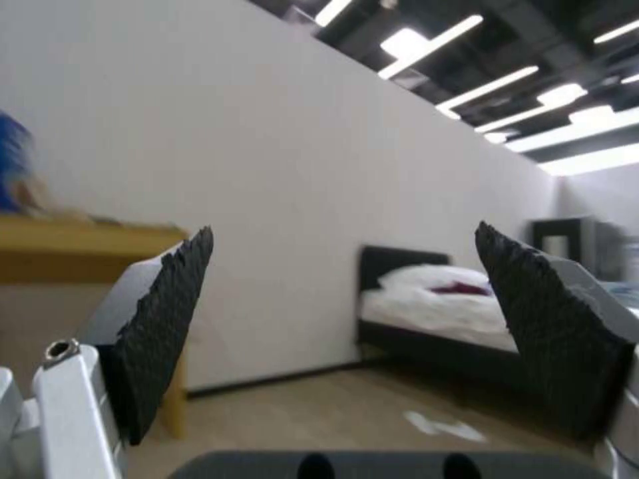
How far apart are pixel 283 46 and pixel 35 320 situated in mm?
2029

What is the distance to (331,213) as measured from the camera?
2756 mm

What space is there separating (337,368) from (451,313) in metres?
1.044

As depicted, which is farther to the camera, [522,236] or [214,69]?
[522,236]

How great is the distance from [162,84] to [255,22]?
77.2cm

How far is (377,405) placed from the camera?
2.096 metres

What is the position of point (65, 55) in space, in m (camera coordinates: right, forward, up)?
(-1.355, 1.714, 0.735)

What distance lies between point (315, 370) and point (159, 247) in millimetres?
1475

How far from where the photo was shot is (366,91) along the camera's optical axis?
3.006 m

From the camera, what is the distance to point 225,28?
2224 millimetres

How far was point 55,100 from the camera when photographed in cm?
169.5

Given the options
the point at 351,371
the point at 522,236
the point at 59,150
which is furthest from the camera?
the point at 522,236

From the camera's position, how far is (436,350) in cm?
228.9

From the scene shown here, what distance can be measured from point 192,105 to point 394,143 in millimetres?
1920

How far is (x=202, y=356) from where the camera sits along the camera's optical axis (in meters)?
2.115

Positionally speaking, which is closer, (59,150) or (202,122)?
(59,150)

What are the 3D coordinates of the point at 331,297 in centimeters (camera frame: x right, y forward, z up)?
(9.2, 274.3, -36.4)

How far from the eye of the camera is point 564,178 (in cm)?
556.4

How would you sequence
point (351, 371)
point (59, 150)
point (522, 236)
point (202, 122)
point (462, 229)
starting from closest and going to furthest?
1. point (59, 150)
2. point (202, 122)
3. point (351, 371)
4. point (462, 229)
5. point (522, 236)

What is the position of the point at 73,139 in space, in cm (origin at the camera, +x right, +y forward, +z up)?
(-133.3, 173.9, 40.7)

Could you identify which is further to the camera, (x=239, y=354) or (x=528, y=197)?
(x=528, y=197)

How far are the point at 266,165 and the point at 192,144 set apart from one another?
53.1 cm

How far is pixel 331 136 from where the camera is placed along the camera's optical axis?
276.6cm
